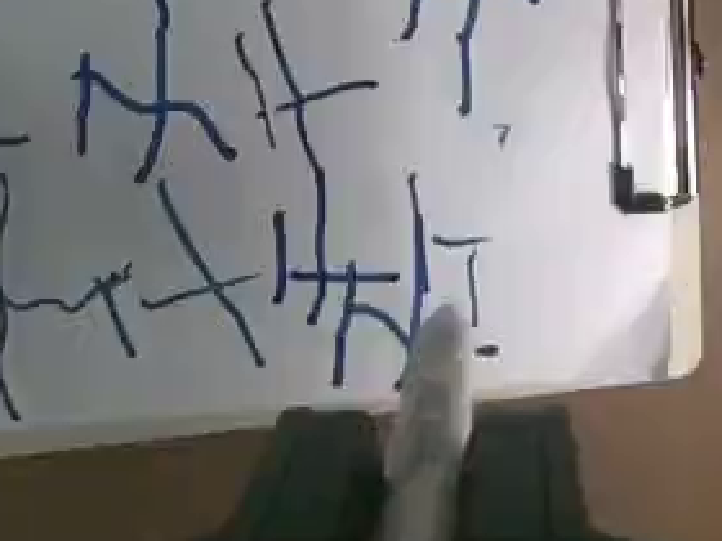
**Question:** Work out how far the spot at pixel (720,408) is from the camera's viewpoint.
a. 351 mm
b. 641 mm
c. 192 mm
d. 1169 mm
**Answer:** a

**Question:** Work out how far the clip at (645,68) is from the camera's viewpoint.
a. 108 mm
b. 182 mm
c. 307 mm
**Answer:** c

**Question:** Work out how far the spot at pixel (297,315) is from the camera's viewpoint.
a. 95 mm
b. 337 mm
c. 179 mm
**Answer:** b

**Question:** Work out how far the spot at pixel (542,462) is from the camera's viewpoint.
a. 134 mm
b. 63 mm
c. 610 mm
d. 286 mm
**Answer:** a

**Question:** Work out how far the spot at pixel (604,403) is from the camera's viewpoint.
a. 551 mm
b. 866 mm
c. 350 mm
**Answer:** c

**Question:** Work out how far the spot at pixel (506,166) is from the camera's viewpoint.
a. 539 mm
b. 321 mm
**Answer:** b

